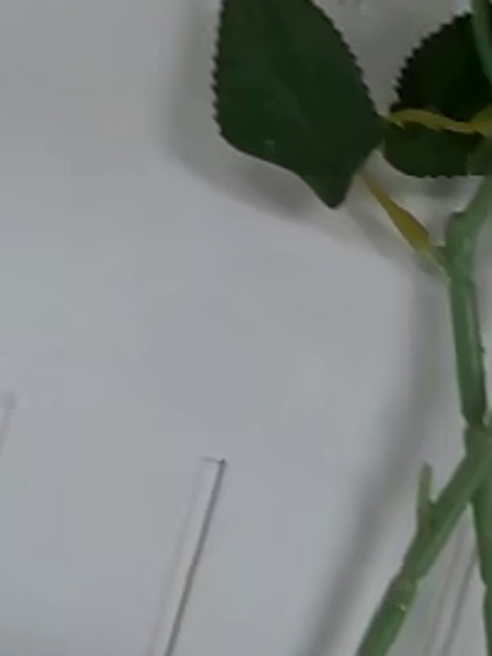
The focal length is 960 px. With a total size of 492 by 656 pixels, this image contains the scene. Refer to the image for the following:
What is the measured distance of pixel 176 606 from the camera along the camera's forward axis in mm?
212

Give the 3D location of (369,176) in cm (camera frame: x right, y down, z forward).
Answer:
(2.7, -3.3, 20.5)

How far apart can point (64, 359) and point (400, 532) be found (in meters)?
0.082

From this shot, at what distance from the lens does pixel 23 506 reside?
8.26 inches

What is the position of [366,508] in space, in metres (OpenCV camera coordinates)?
(0.027, 0.039, 0.213)

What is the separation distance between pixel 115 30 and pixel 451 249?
0.087 m

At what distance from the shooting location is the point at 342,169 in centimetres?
19.4

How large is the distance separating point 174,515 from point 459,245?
0.277 ft

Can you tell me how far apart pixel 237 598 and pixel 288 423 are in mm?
40

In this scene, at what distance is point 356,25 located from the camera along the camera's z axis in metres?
0.208

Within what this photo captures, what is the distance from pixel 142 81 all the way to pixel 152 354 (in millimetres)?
59

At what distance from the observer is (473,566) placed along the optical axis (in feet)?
0.702

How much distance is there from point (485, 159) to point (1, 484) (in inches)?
4.85

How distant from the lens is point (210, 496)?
8.32 inches

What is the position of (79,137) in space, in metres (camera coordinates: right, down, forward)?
(-0.036, -0.041, 0.206)

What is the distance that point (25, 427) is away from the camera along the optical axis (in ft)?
0.686

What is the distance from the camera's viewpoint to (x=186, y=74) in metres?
0.206

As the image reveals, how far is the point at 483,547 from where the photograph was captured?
211 millimetres
